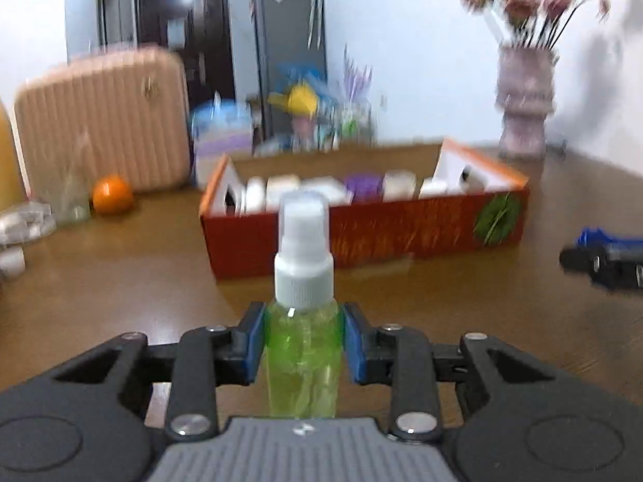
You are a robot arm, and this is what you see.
A mislabeled point sits on the white cap at (302, 260) although it was supposed to mark the flower vase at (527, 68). Is the mistake an offset to the left or right?
Left

With one ping from a sonar on the camera, would it pick up the echo off the white cap at (302, 260) before the one off the flower vase?
Yes

Would the flower vase take up more of the picture if it were relocated to the white cap at (302, 260)'s position?
Yes

Picture a shutter sliding down over the image from the top. Which gets covered first: the flower vase or the white cap at (302, 260)?
The flower vase

In 'from the camera, the flower vase is on the ___ of the white cap at (302, 260)', which option is correct, right or left?
Right

